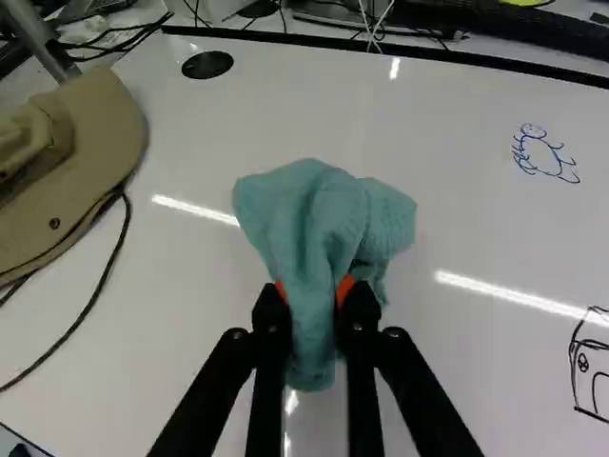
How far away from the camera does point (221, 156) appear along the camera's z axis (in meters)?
0.286

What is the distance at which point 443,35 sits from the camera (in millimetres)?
386

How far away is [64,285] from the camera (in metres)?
0.214

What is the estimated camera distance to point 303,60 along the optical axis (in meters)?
0.382

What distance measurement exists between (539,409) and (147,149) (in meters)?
0.476

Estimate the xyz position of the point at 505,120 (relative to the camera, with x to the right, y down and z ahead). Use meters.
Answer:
(0.261, -0.161, 0.302)

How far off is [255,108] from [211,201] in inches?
6.59

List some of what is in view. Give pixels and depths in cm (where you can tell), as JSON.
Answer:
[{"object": "tan cap", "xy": [100, 158], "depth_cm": 26.4}, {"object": "thin black cable", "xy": [96, 295]}, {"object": "blue doodle", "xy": [542, 158], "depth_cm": 26.9}, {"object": "black doodle", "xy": [592, 362]}, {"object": "green towel", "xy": [319, 215]}]

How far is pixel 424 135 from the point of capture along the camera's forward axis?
29.2cm

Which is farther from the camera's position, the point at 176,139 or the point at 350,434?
the point at 176,139

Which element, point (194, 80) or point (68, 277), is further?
point (194, 80)

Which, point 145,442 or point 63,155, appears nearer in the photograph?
point 145,442

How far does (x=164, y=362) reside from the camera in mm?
183

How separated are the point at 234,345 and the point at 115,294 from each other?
171 mm

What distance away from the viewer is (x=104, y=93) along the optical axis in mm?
290

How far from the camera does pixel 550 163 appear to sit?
0.265m

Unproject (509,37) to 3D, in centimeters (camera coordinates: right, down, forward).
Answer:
(35.0, -36.0, 38.6)

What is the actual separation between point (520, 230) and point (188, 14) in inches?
27.35
